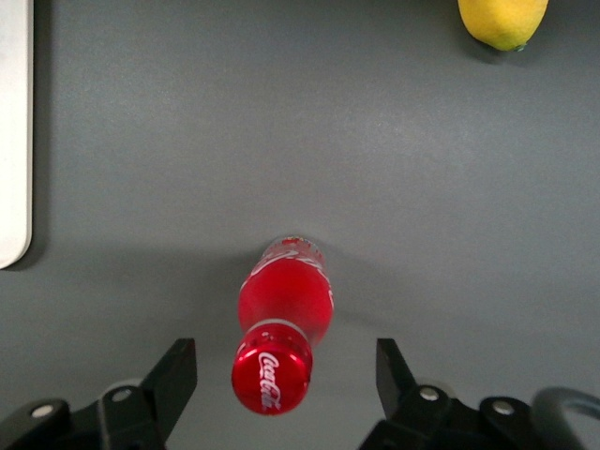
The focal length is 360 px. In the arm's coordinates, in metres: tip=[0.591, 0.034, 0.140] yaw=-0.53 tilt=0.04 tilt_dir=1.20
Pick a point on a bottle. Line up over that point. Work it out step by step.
Bottle: at (286, 297)
Spot straight below the gripper: (281, 349)
Error right in the picture: about 0.002 m
Error up in the picture: about 0.019 m
Picture right, in the arm's axes = (cos(yaw), sin(yaw)) = (cos(-0.53), sin(-0.53)) = (0.863, -0.506)
Picture up, in the arm's axes = (-sin(yaw), cos(yaw)) = (0.506, 0.863)
Move = error right * picture right + error up * picture up = 0.002 * (0.863, -0.506) + 0.019 * (0.506, 0.863) = (0.011, 0.015) m
New position = tip + move = (0.591, 0.034) + (0.011, 0.015) = (0.602, 0.049) m
Length of the move = sqrt(0.011^2 + 0.015^2) = 0.019 m
Lined up before moving (within 0.02 m)? 0.019 < 0.02, so yes
